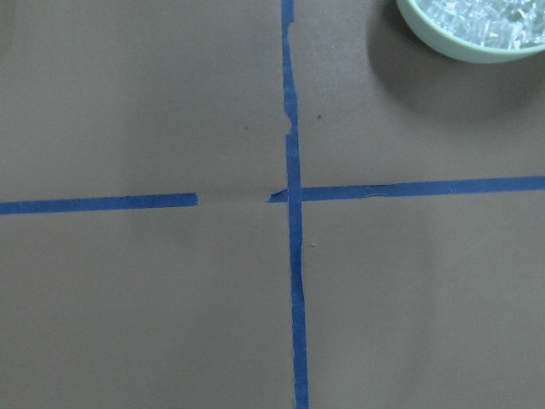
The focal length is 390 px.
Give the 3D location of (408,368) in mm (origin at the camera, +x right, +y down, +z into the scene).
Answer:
(95, 116, 277)

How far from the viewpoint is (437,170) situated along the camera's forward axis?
286 millimetres

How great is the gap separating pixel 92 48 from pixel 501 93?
312 mm

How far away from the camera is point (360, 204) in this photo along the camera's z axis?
287 mm

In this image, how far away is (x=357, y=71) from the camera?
29.5 centimetres

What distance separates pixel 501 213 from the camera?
280mm

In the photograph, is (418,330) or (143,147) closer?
(418,330)

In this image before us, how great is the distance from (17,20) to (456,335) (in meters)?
0.413

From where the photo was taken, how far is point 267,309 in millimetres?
285

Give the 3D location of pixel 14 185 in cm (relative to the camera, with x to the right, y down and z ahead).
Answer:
(-20.1, -1.4, 30.4)

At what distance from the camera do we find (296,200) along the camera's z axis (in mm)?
290

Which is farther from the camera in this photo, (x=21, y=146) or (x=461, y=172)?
(x=21, y=146)

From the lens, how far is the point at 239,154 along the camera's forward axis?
0.295m

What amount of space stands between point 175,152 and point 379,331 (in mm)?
199

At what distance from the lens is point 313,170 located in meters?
0.291

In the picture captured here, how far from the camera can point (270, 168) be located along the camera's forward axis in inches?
11.53

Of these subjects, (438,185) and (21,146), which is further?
(21,146)

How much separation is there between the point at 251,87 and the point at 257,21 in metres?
0.052

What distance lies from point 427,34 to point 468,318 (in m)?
0.195

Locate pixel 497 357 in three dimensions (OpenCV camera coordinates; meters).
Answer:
(0.156, 0.107, 0.273)

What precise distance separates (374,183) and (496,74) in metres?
0.121
